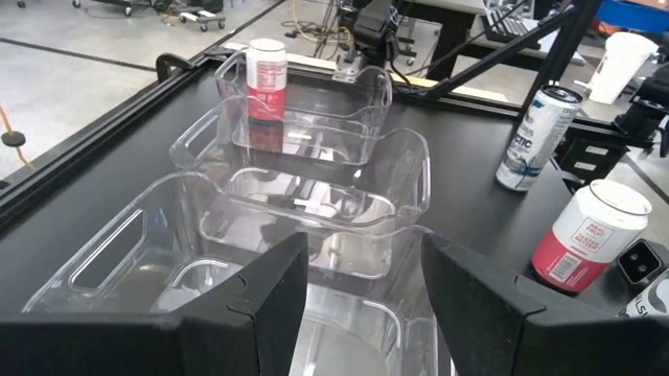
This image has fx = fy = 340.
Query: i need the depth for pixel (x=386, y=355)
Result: 29 cm
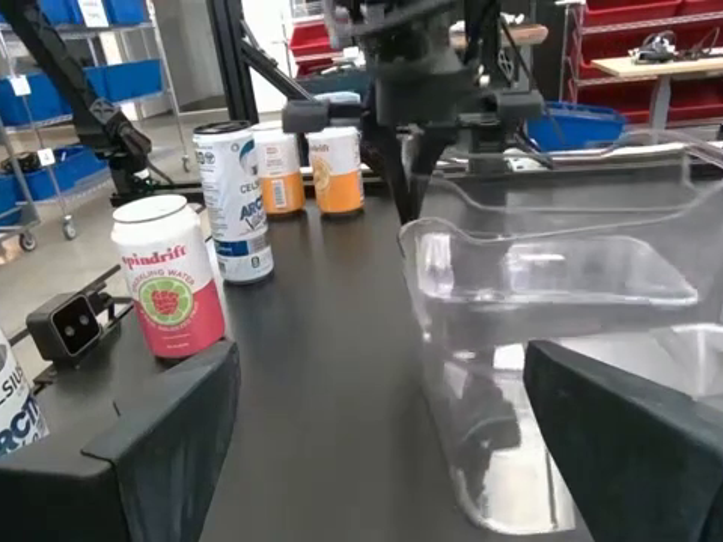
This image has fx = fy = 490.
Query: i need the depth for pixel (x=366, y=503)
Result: 26 cm
